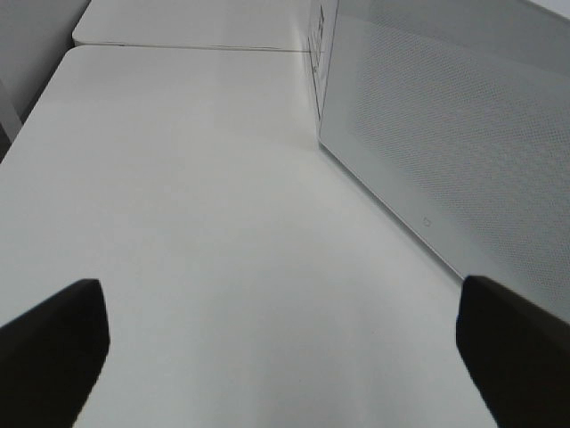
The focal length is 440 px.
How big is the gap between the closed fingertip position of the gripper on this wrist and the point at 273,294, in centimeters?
28.2

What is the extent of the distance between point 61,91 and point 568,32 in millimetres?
575

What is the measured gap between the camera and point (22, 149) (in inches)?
20.36

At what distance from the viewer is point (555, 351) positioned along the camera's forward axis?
83mm

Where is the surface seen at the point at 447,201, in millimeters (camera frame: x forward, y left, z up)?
(390, -145, -7)

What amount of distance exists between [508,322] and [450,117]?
283 mm

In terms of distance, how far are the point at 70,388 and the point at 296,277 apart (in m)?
0.32

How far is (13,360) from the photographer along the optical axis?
0.08 meters

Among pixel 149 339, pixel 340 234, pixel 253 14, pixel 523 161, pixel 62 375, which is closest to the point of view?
pixel 62 375

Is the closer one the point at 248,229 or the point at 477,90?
the point at 477,90

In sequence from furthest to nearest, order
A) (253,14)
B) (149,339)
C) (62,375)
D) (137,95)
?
1. (253,14)
2. (137,95)
3. (149,339)
4. (62,375)

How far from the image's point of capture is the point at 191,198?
47.3 cm

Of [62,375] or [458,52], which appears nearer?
[62,375]

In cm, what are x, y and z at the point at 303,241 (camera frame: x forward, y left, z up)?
(43.8, -2.0, -4.7)

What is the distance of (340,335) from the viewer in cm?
37.2

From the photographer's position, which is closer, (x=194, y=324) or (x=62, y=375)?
(x=62, y=375)

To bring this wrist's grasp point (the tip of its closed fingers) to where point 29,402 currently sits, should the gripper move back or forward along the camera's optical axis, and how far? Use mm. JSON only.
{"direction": "back", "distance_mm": 35}

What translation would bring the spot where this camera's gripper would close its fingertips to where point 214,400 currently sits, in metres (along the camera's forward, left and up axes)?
(0.212, 0.052, -0.123)

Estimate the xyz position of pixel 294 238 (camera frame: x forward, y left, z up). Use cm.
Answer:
(44.1, -1.1, -4.4)

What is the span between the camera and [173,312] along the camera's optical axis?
0.38 metres

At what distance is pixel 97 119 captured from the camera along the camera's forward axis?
559mm

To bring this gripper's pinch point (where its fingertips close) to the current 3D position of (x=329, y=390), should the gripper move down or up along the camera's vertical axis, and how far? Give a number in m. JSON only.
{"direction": "down", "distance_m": 0.119}

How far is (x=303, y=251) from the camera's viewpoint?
431mm

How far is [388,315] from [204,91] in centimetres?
38.8

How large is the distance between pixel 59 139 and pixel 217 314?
309mm

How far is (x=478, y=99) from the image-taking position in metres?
0.33

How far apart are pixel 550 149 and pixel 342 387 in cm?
22.7
